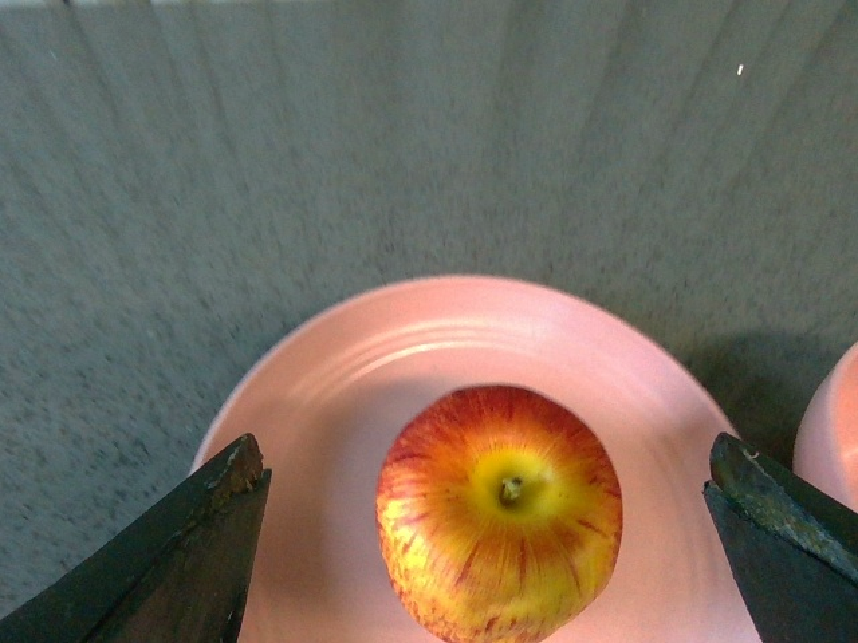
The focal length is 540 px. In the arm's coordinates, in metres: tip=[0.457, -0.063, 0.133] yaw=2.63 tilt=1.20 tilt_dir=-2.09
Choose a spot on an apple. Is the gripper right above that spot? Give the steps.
Apple: at (499, 512)
Going straight down, the gripper lands at: (454, 512)
Offset right in the picture ~ 0.011 m
Offset up in the picture ~ 0.001 m
Picture right, in the arm's axes = (cos(yaw), sin(yaw)) = (cos(2.63), sin(2.63)) = (-0.872, 0.490)
Picture up, in the arm's axes = (-sin(yaw), cos(yaw)) = (-0.490, -0.872)
Move = offset right * picture right + offset up * picture up = 0.011 * (-0.872, 0.490) + 0.001 * (-0.490, -0.872) = (-0.010, 0.005) m
New position = tip + move = (0.457, -0.063) + (-0.010, 0.005) = (0.447, -0.058) m
Distance to move = sqrt((-0.010)**2 + 0.005**2) = 0.011 m
Lined up (within 0.02 m)? 0.011 < 0.02, so yes
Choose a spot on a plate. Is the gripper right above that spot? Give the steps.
Plate: at (404, 348)
Going straight down, the gripper lands at: (454, 512)
Offset right in the picture ~ -0.014 m
Offset up in the picture ~ 0.087 m
Picture right, in the arm's axes = (cos(yaw), sin(yaw)) = (cos(2.63), sin(2.63)) = (-0.872, 0.490)
Picture up, in the arm's axes = (-sin(yaw), cos(yaw)) = (-0.490, -0.872)
Move = offset right * picture right + offset up * picture up = -0.014 * (-0.872, 0.490) + 0.087 * (-0.490, -0.872) = (-0.030, -0.083) m
New position = tip + move = (0.457, -0.063) + (-0.030, -0.083) = (0.427, -0.146) m
Distance to move = sqrt((-0.030)**2 + (-0.083)**2) = 0.088 m
Lined up (within 0.02 m)? 0.088 >= 0.02, so no
